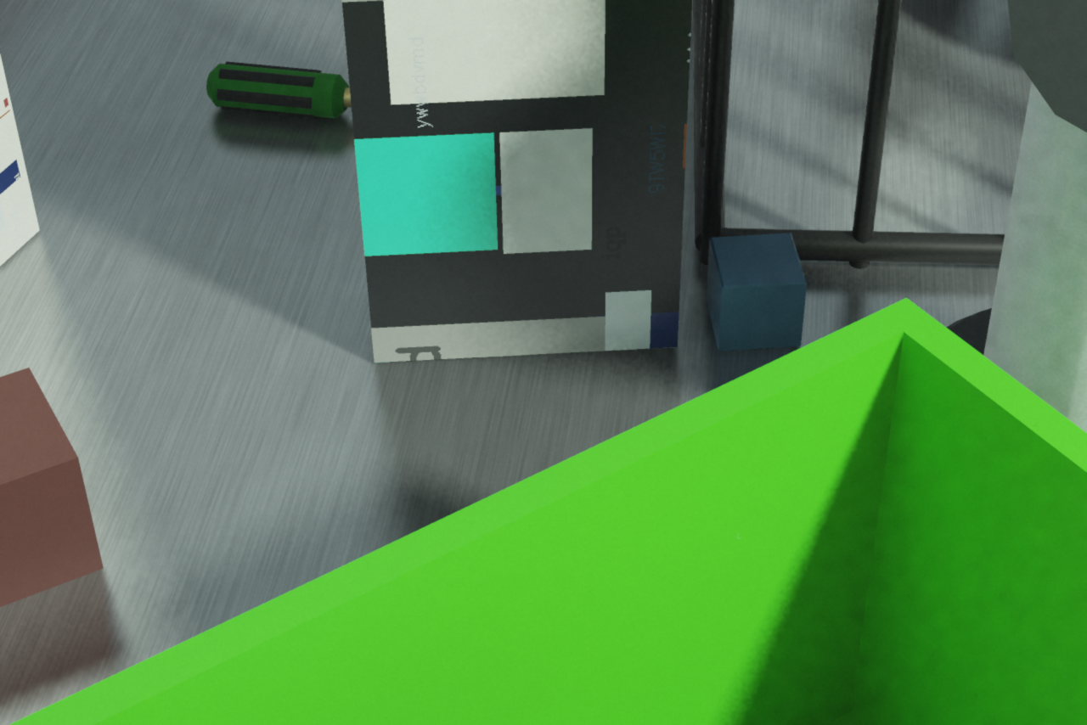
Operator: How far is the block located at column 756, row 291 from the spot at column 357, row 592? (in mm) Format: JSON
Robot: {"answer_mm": 247}
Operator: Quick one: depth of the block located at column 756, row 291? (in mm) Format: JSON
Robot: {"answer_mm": 557}
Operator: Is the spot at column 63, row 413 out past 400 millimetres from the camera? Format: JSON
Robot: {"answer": true}
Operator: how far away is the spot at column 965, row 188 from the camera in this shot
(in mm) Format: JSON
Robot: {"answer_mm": 632}
